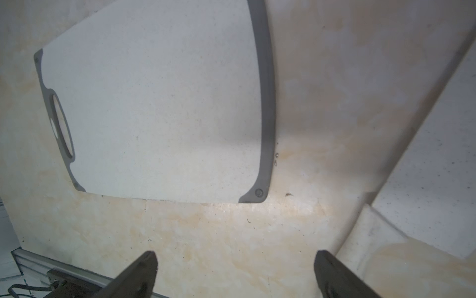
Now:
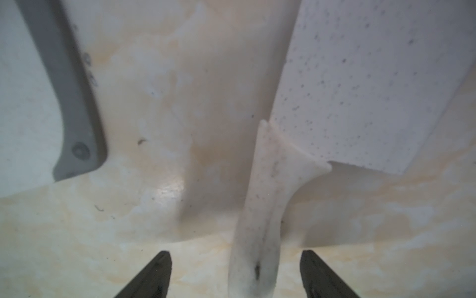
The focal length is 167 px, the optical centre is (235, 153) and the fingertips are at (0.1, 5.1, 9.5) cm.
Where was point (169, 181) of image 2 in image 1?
[295, 218]
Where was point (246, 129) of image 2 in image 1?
[352, 203]
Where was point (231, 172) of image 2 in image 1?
[336, 223]
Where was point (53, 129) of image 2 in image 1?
[250, 180]
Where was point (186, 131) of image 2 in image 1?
[315, 195]
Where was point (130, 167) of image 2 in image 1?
[276, 205]
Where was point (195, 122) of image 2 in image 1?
[322, 192]
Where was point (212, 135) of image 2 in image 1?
[330, 201]
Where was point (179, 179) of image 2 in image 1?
[302, 218]
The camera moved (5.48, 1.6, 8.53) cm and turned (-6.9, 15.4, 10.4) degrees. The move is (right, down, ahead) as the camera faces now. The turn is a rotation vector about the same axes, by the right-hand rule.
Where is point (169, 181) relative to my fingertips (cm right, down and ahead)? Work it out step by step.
Same point in image 1: (295, 218)
Lens distortion: small
Corrected for the turn = (295, 218) rotated by (6.9, -15.4, -10.4) degrees = (255, 186)
Parallax in x = 255 - 169 = 86 px
Pixels from centre = 255 - 235 = 20 px
Depth = (focal length * move right - pixels from centre * move ahead) / parallax = (167 * 5.48 - 20 * 8.53) / 86 = (915.16 - 170.6) / 86 = 744.56 / 86 = 8.7 cm
Right of the camera ≈ -3.4 cm
Down from the camera ≈ 1.3 cm
Offset = (right, down, depth) - fingertips = (-3.4, 1.3, 8.7) - (0.1, 5.1, 9.5) = (-3.5, -3.8, -0.8) cm
Would closing now pinch that exact spot? no
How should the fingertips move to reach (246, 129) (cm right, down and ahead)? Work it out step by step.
Same point in image 1: (352, 203)
Lens distortion: small
Corrected for the turn = (352, 203) rotated by (6.9, -15.4, -10.4) degrees = (297, 162)
Parallax in x = 297 - 246 = 51 px
Pixels from centre = 297 - 235 = 62 px
Depth = (focal length * move right - pixels from centre * move ahead) / parallax = (167 * 5.48 - 62 * 8.53) / 51 = (915.16 - 528.86) / 51 = 386.3 / 51 = 7.6 cm
Right of the camera = (x - centre x) * depth / focal length = (246 - 235) * 7.6 / 167 = 0.5 cm
Down from the camera = (y - centre y) * depth / focal length = (129 - 153) * 7.6 / 167 = -1.1 cm
Offset = (right, down, depth) - fingertips = (0.5, -1.1, 7.6) - (0.1, 5.1, 9.5) = (0.4, -6.2, -1.9) cm
Would closing now pinch that exact spot? no
